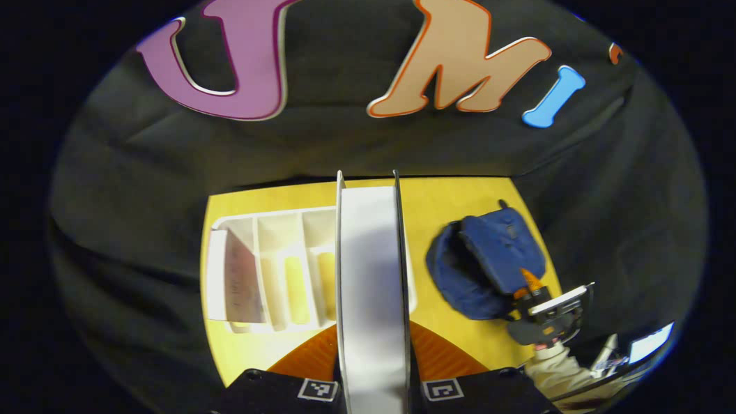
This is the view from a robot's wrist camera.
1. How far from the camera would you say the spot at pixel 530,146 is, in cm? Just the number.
56.7
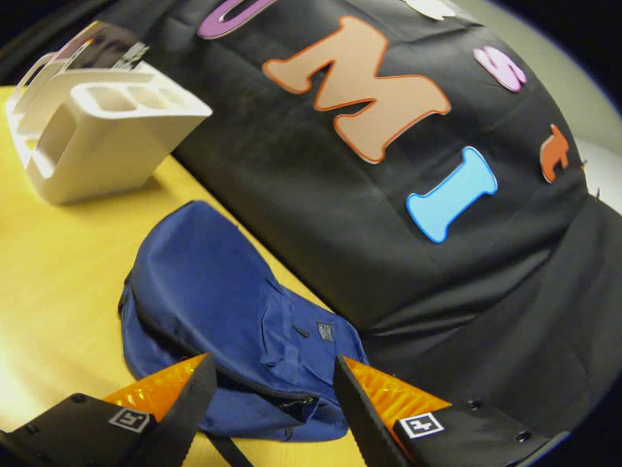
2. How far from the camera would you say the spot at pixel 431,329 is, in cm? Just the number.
73.6
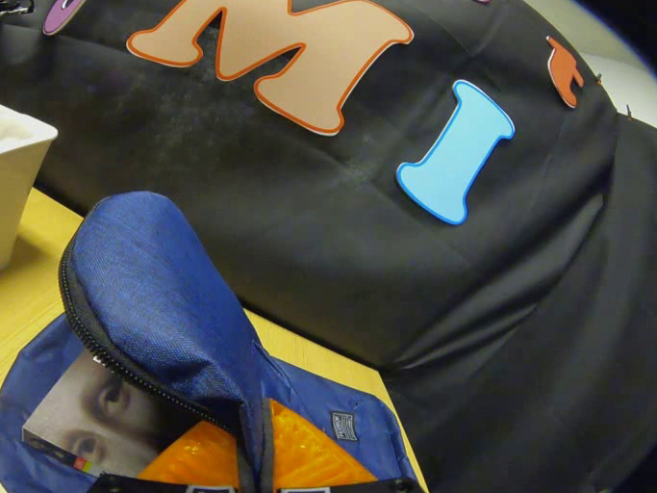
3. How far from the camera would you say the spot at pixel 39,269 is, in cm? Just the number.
24.7
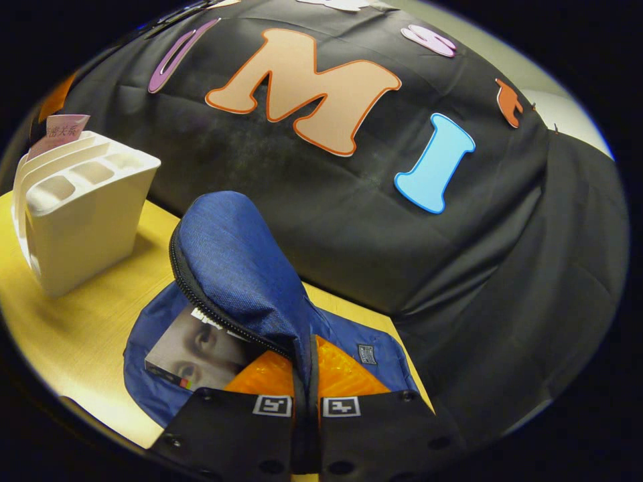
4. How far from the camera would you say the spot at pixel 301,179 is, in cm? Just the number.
45.2
